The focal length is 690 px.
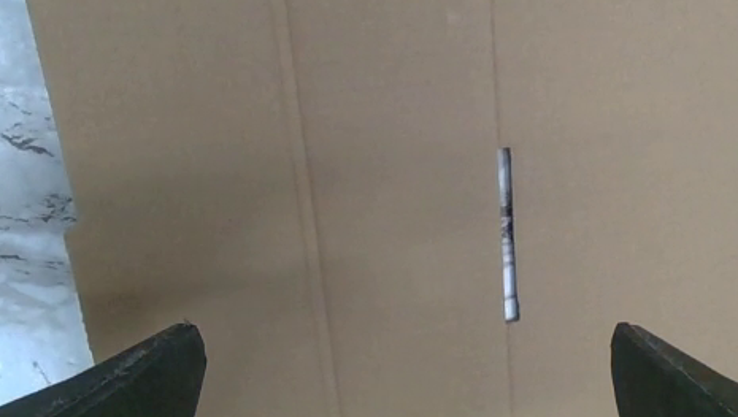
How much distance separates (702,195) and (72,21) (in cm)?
20.8

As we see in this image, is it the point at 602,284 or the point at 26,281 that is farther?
the point at 602,284

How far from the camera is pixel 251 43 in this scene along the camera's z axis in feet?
0.638

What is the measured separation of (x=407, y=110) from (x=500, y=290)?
0.068 metres

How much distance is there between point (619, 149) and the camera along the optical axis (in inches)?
8.98

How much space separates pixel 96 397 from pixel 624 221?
0.605ft

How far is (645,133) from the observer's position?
0.229m

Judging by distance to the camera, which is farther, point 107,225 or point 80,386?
point 107,225

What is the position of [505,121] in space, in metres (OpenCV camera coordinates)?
(0.044, -0.027, 0.216)

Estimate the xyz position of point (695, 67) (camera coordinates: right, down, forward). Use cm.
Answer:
(11.3, -4.9, 22.9)

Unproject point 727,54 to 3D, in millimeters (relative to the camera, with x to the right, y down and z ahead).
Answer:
(125, -54, 232)

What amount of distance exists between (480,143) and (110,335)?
0.123 m

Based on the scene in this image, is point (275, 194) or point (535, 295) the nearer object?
point (275, 194)

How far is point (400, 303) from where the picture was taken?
8.63 inches

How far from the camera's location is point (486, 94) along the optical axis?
213mm

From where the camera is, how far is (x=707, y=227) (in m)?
0.243

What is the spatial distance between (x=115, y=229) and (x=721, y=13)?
206 mm

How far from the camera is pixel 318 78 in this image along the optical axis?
0.659 ft

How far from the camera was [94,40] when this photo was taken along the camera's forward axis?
186mm

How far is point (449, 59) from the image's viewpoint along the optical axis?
0.684 feet

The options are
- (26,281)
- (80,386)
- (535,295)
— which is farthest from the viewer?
(535,295)

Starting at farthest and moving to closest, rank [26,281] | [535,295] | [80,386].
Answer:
[535,295], [26,281], [80,386]

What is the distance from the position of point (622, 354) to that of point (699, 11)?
5.74 inches
